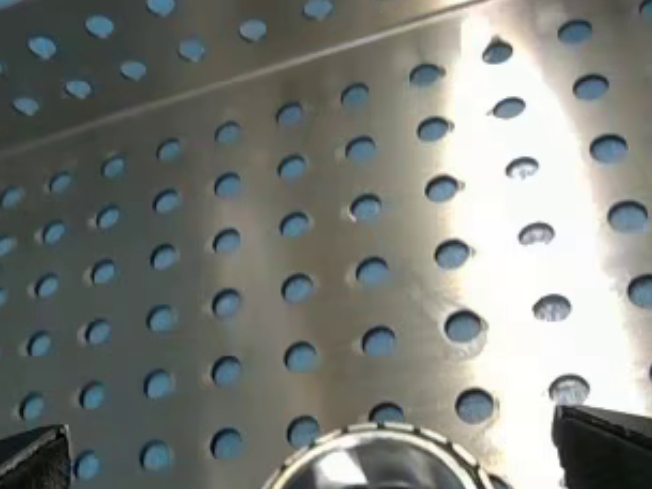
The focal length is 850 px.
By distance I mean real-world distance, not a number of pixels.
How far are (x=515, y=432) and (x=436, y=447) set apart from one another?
0.027m

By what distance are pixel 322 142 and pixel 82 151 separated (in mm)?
73

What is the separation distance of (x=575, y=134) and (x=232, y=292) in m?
0.083

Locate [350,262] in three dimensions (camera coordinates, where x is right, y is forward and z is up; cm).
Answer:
(0.5, 19.2, -0.4)

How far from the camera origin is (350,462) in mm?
144

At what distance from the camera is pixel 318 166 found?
0.686 ft

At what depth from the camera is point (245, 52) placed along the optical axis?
232mm

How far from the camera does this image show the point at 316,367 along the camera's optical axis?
180 millimetres

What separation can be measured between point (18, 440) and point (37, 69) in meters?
0.167

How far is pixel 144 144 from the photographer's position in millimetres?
234

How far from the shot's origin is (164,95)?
0.239 metres

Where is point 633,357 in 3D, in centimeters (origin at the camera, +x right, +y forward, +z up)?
(5.6, 16.2, -2.1)

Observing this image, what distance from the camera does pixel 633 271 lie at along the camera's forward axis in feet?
0.560

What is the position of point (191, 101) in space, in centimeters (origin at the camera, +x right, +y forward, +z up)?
(-3.7, 23.7, 3.9)

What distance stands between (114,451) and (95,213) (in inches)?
2.78

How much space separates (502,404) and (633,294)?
0.033 metres

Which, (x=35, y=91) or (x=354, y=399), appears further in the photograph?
(x=35, y=91)

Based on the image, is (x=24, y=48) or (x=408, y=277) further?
(x=24, y=48)

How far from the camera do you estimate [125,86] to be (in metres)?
0.238

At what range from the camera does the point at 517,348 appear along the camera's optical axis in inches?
6.66
